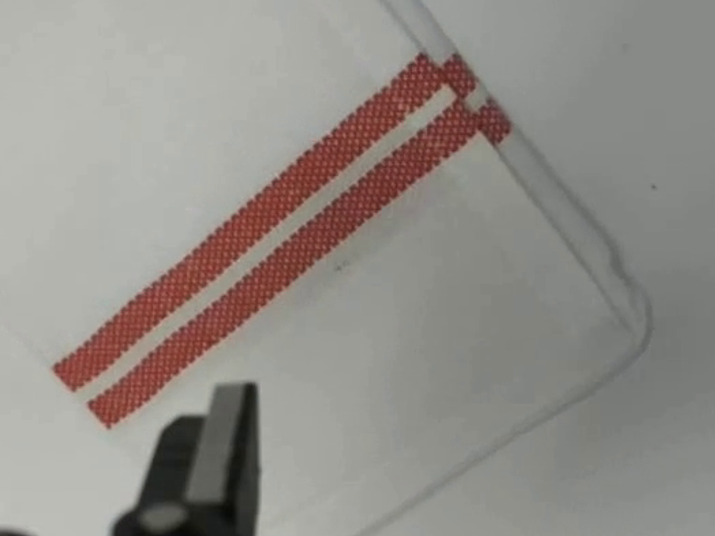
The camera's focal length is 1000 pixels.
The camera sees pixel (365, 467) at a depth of 0.29 m.
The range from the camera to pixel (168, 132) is 0.26 m.
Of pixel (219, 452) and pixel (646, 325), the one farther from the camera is pixel (646, 325).
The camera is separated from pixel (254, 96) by 0.26 m.
